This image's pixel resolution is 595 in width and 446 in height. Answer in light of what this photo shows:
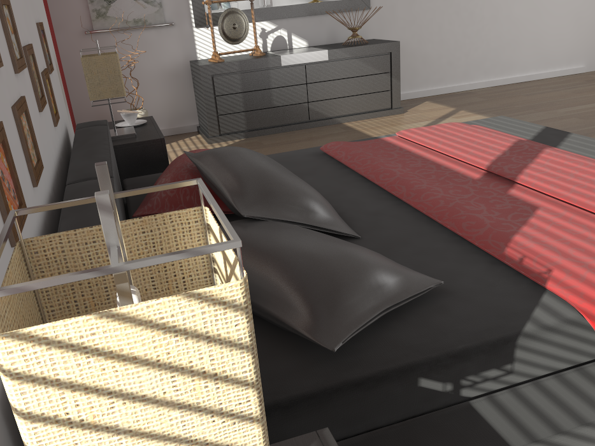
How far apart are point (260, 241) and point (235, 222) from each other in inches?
7.7

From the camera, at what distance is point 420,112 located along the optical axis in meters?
4.95

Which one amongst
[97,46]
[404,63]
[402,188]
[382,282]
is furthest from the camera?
[404,63]

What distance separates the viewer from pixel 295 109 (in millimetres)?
4665

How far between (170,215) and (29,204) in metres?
0.89

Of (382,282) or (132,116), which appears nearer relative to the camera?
(382,282)

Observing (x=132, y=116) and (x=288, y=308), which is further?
(x=132, y=116)

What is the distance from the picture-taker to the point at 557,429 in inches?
44.5

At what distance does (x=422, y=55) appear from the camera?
5482mm

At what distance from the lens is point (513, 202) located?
1881mm

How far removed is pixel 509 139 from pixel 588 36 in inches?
173

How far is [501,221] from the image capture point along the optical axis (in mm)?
1730

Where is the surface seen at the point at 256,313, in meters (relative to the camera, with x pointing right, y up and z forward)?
(-0.10, -0.22, 1.36)

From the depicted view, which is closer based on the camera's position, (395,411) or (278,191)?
(395,411)

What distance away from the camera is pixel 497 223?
67.5 inches

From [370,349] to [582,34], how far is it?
19.6 ft

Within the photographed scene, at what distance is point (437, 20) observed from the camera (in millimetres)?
5410

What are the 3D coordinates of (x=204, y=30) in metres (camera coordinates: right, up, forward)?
(-0.79, 1.62, 4.77)

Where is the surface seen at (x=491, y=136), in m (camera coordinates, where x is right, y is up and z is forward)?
(0.88, 0.39, 2.59)

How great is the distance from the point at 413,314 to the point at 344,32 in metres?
4.29

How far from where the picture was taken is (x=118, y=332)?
0.39 m

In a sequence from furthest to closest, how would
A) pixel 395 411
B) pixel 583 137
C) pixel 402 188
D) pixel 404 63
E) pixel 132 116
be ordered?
pixel 404 63 → pixel 132 116 → pixel 583 137 → pixel 402 188 → pixel 395 411

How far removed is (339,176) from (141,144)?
109cm
